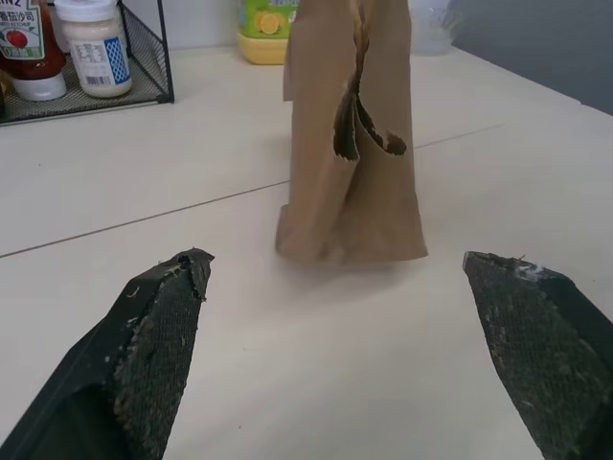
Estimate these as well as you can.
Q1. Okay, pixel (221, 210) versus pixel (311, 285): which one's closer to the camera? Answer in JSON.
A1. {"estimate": "pixel (311, 285)"}

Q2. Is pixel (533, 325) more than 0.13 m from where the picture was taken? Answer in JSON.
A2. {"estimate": false}

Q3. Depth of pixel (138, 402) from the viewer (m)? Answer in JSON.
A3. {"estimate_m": 0.062}

